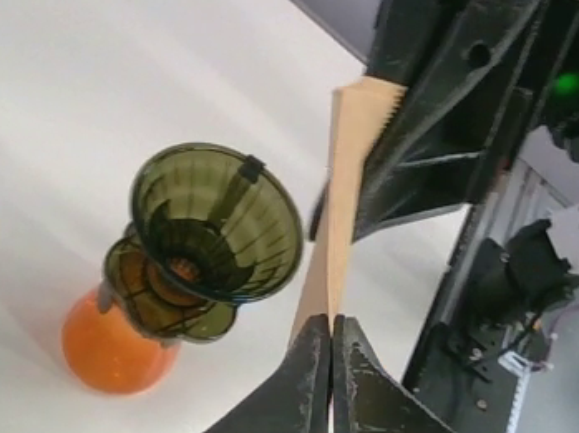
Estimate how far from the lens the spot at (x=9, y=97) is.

Approximately 60.5 cm.

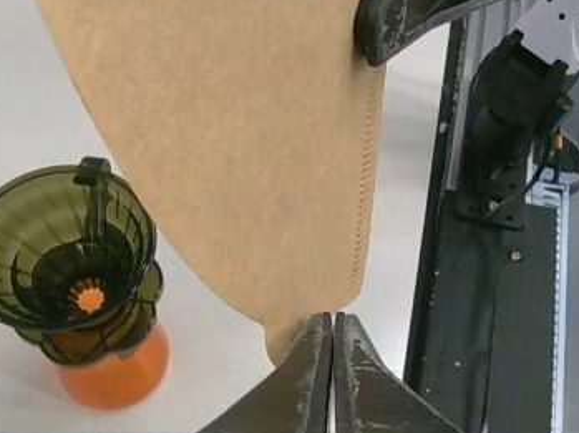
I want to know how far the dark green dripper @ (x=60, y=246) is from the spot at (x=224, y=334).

It's about 18.5 cm.

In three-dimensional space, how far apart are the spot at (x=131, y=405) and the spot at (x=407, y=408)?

That's roughly 47.8 cm.

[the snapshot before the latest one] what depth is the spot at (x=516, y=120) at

24.4 cm from the camera.

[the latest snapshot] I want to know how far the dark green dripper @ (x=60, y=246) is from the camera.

42.4 cm from the camera.

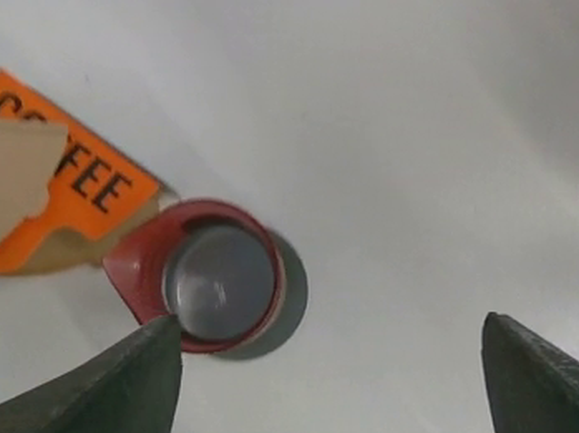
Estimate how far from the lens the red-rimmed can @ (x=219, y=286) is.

40.6 cm from the camera.

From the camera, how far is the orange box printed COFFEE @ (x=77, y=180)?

I'd estimate 38.6 cm.

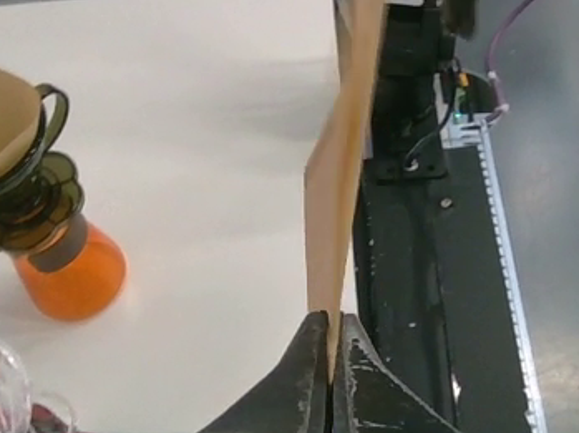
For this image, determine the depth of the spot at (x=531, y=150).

It's 63.8 cm away.

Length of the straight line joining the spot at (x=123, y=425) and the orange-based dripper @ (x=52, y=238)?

approx 16.5 cm

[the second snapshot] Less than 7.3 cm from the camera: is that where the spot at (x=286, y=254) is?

no

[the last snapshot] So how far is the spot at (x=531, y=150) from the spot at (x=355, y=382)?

59.4 cm or so.

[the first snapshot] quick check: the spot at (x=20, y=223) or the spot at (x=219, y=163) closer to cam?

The spot at (x=219, y=163) is closer.

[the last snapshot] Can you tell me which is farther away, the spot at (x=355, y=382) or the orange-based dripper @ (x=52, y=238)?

I think the orange-based dripper @ (x=52, y=238).

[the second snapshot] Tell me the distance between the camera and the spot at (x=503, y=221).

It's roughly 63.4 cm from the lens.

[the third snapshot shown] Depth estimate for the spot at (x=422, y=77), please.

I'd say 44.4 cm.

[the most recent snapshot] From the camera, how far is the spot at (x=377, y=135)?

The spot at (x=377, y=135) sits about 65.9 cm away.

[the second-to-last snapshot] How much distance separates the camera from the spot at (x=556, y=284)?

That's 41.3 cm.

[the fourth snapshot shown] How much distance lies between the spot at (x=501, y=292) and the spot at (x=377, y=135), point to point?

I'd say 20.6 cm.

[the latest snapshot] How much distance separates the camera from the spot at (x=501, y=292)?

Close to 55.6 cm.

